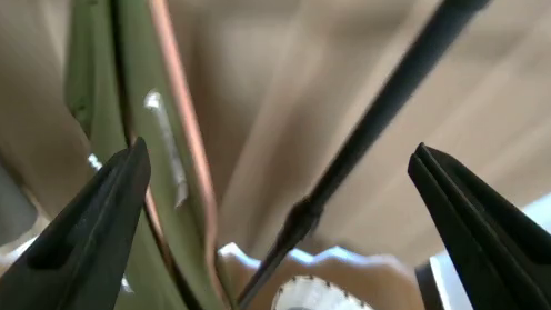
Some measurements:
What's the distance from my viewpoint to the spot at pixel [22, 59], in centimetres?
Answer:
I'd say 50.8 cm.
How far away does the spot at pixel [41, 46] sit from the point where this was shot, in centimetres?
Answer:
The spot at pixel [41, 46] sits about 49.5 cm away.
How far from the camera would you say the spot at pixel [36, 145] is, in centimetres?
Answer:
66.2 cm, roughly.
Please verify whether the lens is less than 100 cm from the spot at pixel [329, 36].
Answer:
yes
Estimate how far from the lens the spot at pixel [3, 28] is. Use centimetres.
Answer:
Close to 46.6 cm.
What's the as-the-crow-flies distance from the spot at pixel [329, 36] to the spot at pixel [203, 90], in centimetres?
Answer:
Somewhere around 22.5 cm.
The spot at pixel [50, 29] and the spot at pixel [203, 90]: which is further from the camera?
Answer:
Probably the spot at pixel [203, 90].
